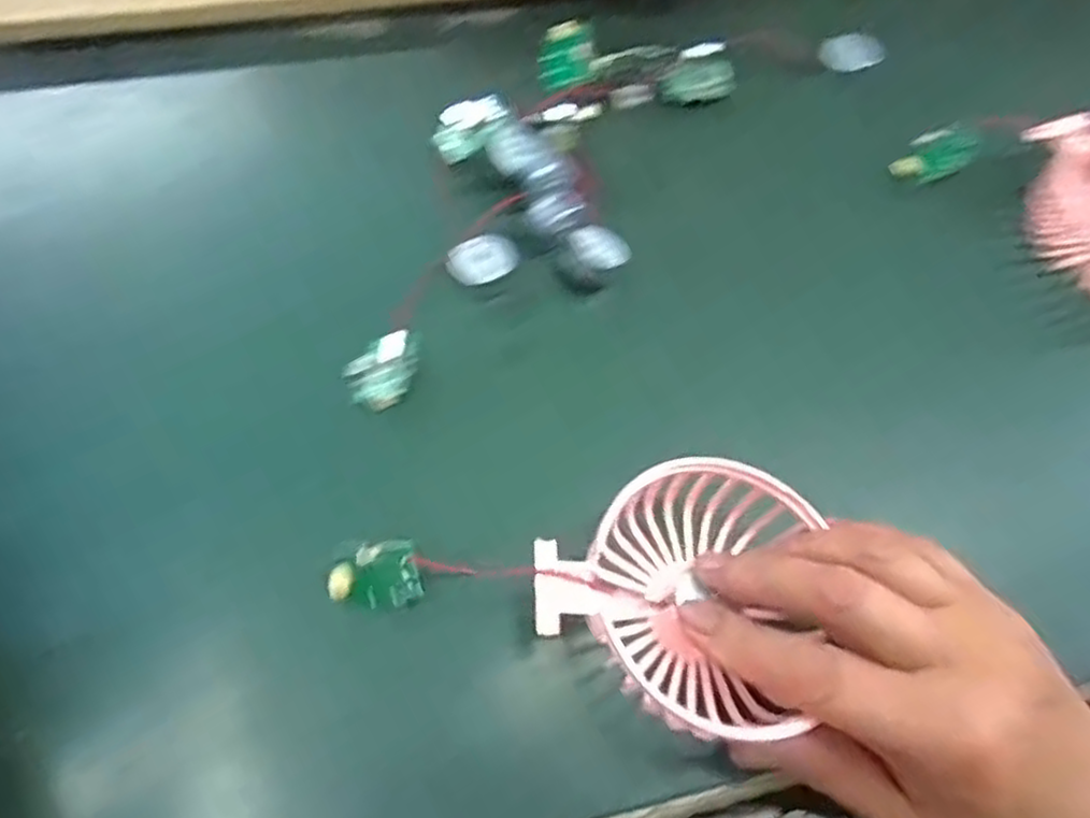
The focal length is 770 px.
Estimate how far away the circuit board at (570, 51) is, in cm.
39.1
